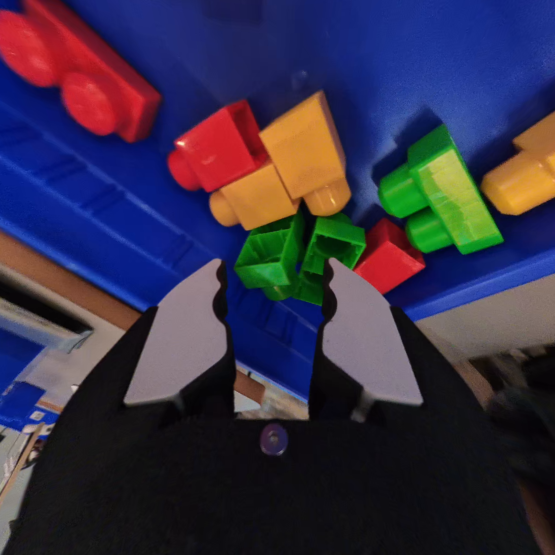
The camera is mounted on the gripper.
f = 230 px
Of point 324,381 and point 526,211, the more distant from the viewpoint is point 526,211.
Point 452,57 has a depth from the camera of 4 in.
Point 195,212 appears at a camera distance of 6 in.
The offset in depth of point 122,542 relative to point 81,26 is -3 in.
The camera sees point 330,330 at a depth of 3 in.
